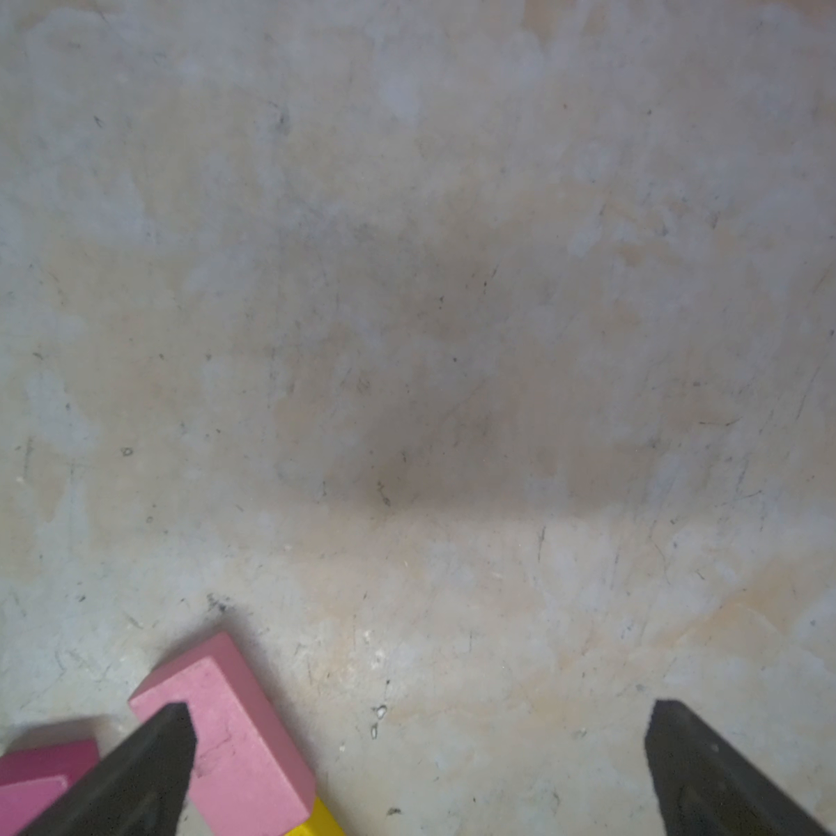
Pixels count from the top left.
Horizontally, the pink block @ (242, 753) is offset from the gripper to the left.
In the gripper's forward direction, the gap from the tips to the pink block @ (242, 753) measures 1 in.
